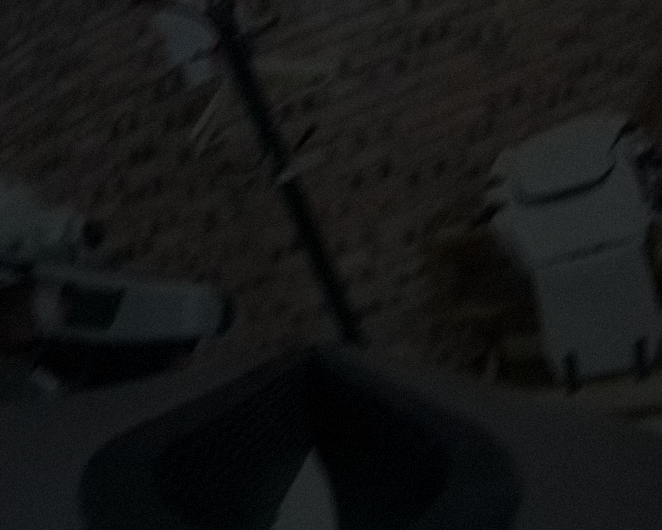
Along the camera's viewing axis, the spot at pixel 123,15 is 97.3 cm out.
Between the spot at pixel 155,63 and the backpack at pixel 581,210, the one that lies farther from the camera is the spot at pixel 155,63.
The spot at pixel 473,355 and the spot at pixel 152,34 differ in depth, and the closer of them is the spot at pixel 152,34.
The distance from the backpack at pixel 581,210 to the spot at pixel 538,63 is 73.7 cm.
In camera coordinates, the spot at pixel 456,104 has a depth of 109.6 cm.
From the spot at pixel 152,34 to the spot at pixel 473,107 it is 114.7 cm.
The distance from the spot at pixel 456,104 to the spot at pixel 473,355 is 90.0 cm.
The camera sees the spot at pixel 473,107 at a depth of 110.0 cm.
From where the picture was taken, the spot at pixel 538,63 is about 106.3 cm away.
